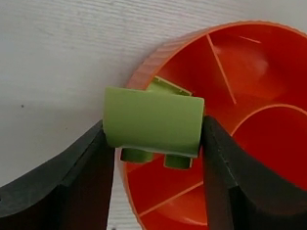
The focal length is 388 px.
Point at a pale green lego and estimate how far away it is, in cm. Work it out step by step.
Position in the image: (152, 120)
Edges: (104, 115), (202, 127)
Span in pixels = √((202 - 104)² + (127 - 115)²) = 99 px
Actual span ≈ 3.3 cm
Depth = focal length · actual span / span in pixels = 388 · 3.3 / 99 = 12.9 cm
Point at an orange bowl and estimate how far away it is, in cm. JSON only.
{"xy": [278, 132], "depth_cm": 25.2}
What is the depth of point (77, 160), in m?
0.100
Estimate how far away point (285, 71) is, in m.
0.287
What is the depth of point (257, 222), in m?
0.050
